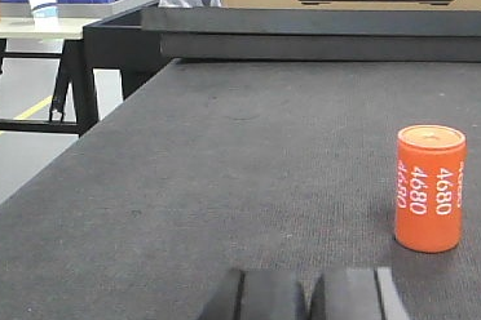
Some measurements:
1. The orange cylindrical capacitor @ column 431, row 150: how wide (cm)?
about 4.2 cm
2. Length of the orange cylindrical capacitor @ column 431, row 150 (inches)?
about 3.4 in
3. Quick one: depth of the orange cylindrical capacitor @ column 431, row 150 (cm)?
about 41.1 cm
